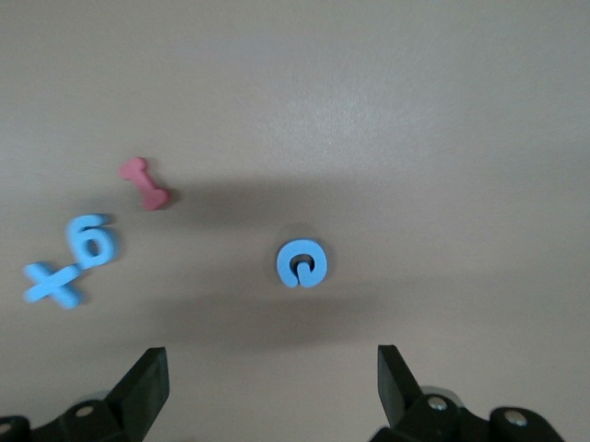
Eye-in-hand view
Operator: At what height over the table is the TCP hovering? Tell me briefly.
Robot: The tips are 74 millimetres up.
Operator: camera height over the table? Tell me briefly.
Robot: It's 225 millimetres up.
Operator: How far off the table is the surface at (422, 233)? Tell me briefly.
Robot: It's 0 millimetres up.
